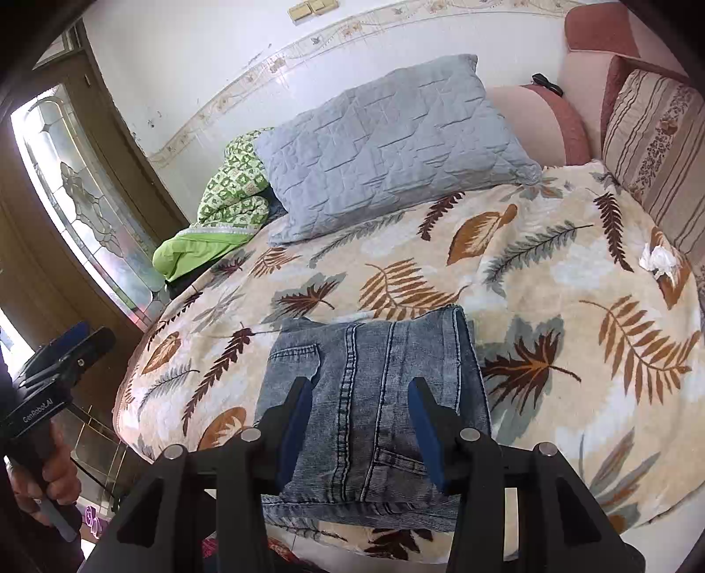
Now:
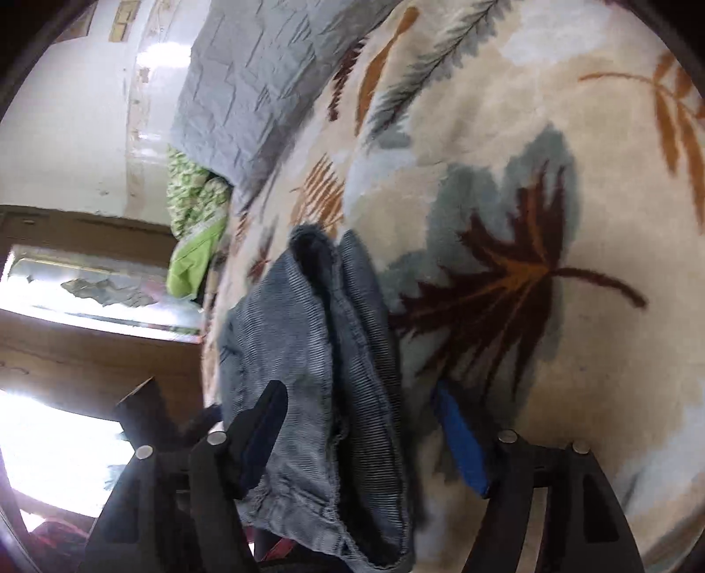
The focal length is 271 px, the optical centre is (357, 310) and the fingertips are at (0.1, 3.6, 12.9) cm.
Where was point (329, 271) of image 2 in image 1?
[464, 334]
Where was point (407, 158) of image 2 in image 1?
[504, 303]
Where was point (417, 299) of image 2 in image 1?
[495, 362]
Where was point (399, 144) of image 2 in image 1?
[501, 294]
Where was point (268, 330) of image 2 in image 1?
[418, 347]
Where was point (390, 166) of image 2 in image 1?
[498, 302]
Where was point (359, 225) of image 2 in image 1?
[476, 320]
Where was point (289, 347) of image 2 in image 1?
[427, 361]
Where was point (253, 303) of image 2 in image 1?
[410, 328]
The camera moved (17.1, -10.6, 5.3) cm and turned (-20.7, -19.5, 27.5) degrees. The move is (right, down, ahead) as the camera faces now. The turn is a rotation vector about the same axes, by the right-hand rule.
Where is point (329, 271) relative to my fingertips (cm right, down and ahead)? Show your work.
Match in image 1: (464, 334)
Lens distortion: small
With the camera's turn undone = (464, 334) rotated by (20.7, 19.5, -27.5) degrees = (576, 132)
Disparity in x = 576 - 329 = 247 px
Pixels from centre = 576 - 357 = 219 px
Depth = (focal length * move right - pixels from centre * move ahead) / disparity = (271 * 17.1 - 219 * 5.3) / 247 = (4634.1 - 1160.7) / 247 = 3473.4 / 247 = 14.1 cm
Right of the camera = (x - centre x) * depth / focal length = (329 - 357) * 14.1 / 271 = -1.5 cm
Down from the camera = (y - centre y) * depth / focal length = (271 - 310) * 14.1 / 271 = -2.0 cm
From the fingertips = (right, down, depth) - fingertips = (-1.5, -2.0, 14.1) - (0.1, 3.6, 12.9) = (-1.6, -5.6, 1.2) cm
Is that point where the fingertips would close? no
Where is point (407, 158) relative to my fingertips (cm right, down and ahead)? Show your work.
Match in image 1: (504, 303)
Lens distortion: too large to triangulate
Estimated depth: about 12.0 cm
Right of the camera: about 2.5 cm
Down from the camera: about -7.7 cm
From the fingertips = (right, down, depth) - fingertips = (2.5, -7.7, 12.0) - (0.1, 3.6, 12.9) = (2.4, -11.3, -0.9) cm
Is that point where the fingertips would close? no
